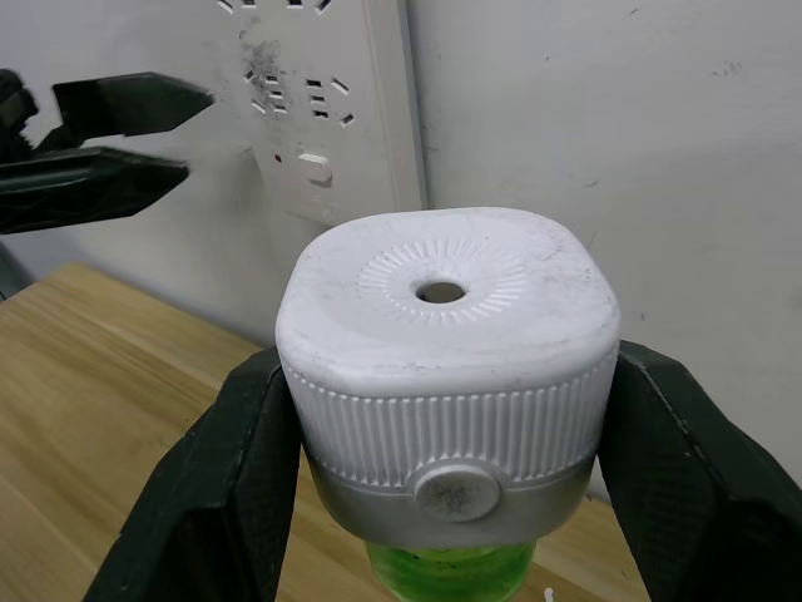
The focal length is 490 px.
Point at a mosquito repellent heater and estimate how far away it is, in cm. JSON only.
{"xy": [445, 325], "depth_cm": 7.3}
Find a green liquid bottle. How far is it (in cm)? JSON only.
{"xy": [451, 572], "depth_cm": 9.0}
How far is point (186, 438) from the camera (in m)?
0.067
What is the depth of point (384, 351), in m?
0.069
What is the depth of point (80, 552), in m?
0.307
